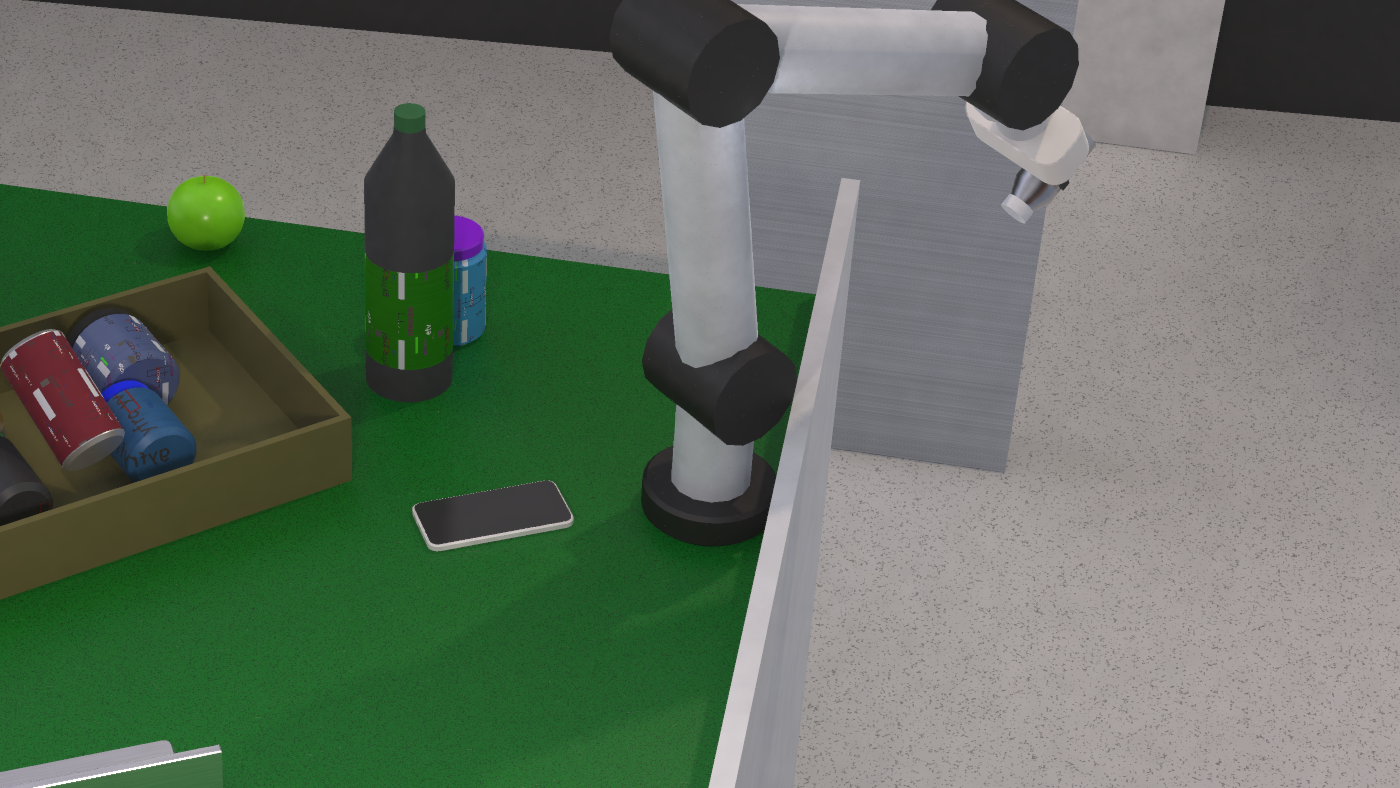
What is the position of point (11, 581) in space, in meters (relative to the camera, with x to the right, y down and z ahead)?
(-0.622, 0.169, 2.548)

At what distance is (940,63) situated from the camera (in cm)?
247.6

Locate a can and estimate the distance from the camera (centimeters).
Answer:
(62, 399), 261.5 centimeters

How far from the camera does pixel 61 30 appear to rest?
507.4 cm

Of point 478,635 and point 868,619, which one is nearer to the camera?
point 478,635

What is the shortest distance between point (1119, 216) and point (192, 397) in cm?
232.7

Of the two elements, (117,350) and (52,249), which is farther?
(52,249)

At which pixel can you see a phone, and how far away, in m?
(492, 515), 2.682 m

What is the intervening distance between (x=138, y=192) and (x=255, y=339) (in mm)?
1919

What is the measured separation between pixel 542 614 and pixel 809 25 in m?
0.59

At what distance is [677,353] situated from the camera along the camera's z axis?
260.6 cm

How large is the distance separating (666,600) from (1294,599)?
161.2cm

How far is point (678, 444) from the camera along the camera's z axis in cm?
266.4

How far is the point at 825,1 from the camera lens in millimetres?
3765

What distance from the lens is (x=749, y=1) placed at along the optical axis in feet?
12.41

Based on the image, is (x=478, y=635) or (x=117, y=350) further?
(x=117, y=350)

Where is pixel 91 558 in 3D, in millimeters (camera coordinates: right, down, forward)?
(-558, 151, 2589)

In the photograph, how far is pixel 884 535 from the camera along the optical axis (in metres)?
4.03

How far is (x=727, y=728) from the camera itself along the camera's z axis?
7.421ft
